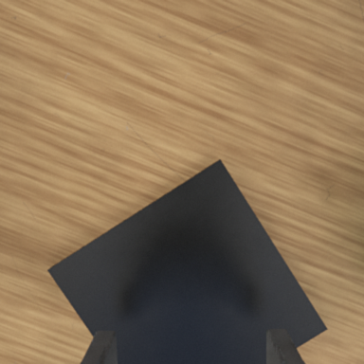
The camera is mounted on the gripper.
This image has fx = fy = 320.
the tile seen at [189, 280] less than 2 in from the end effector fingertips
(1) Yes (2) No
1
